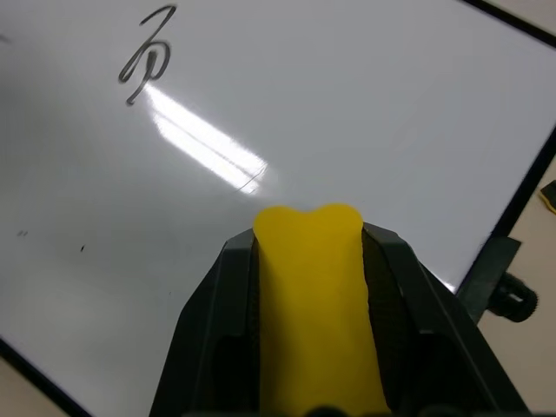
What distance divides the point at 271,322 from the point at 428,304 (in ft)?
0.125

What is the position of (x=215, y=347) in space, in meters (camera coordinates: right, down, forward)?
(-0.010, 0.025, 0.060)

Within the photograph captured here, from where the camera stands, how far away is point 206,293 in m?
0.071

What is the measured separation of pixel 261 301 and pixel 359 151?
0.210 ft

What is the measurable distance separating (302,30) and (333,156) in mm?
51

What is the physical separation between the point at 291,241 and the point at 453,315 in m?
0.043

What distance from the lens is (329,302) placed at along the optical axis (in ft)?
0.283

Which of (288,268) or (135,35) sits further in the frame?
(135,35)

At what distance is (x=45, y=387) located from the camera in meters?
0.101

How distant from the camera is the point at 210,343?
0.061 meters

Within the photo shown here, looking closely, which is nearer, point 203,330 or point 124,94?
point 203,330

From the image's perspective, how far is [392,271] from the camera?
7.2 centimetres

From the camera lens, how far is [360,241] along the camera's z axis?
93mm

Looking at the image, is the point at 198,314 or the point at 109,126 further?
the point at 109,126

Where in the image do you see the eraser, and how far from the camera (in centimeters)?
(314, 304), 8.6 centimeters

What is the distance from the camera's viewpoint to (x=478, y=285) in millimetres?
108

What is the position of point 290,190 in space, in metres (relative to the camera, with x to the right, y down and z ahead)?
(0.006, -0.006, 0.119)

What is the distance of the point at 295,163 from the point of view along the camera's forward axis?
12.0 centimetres
